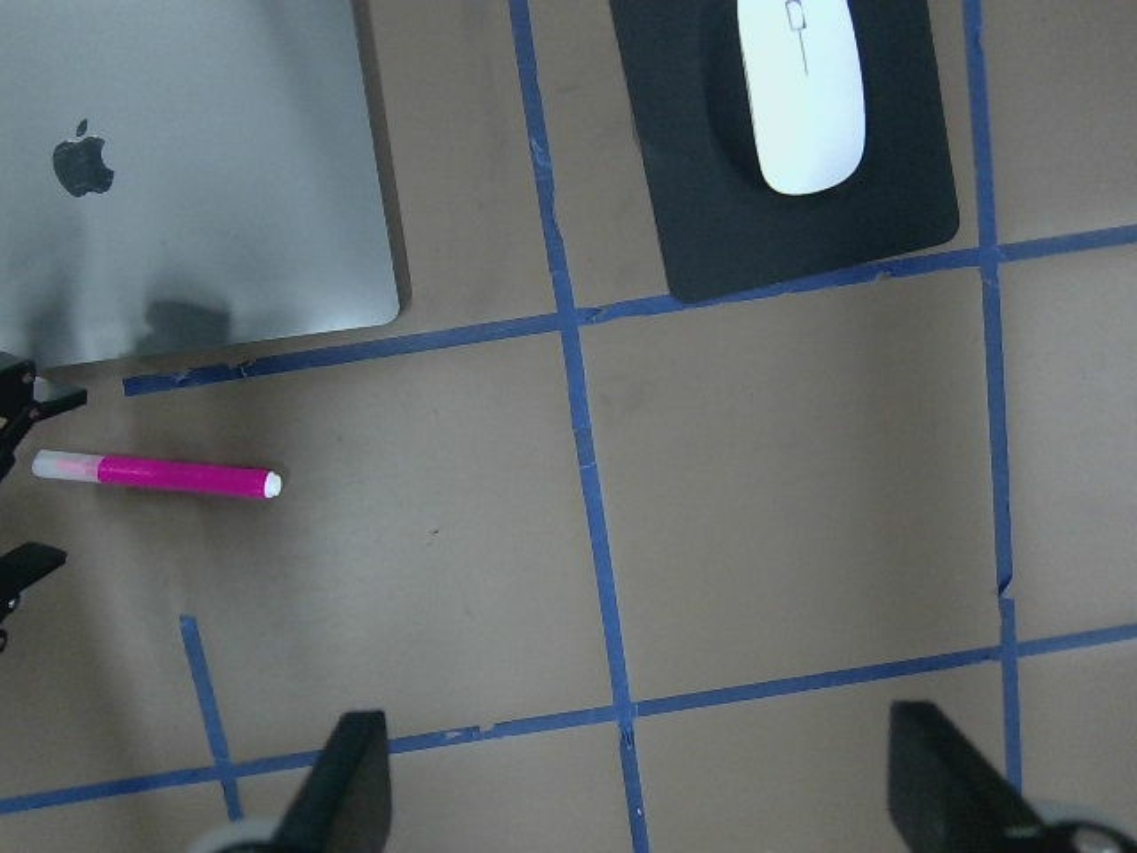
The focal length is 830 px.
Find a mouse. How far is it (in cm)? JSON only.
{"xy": [800, 43], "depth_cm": 41.2}
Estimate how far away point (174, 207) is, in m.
0.432
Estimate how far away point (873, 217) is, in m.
0.452
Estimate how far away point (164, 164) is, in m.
0.428
